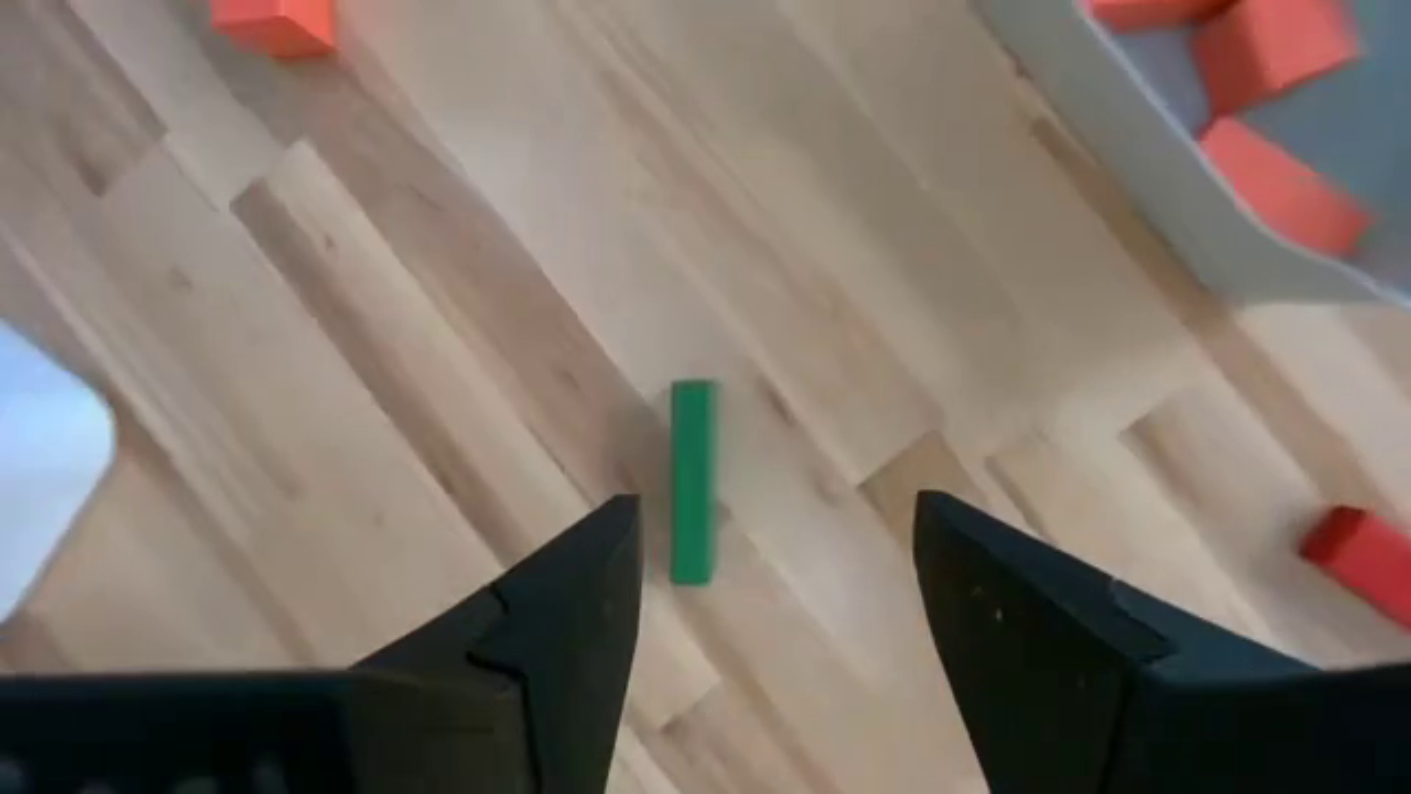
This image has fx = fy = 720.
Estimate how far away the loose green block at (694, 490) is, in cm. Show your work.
Real size: about 7.8 cm
Edge pixels: (694, 380), (694, 585)
Size in pixels = 585 - 380 = 205 px
Distance = focal length * real size / size in pixels = 720 * 7.8 / 205 = 27.4 cm
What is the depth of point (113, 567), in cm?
30.9
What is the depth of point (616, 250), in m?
0.286
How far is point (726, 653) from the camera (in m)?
0.293
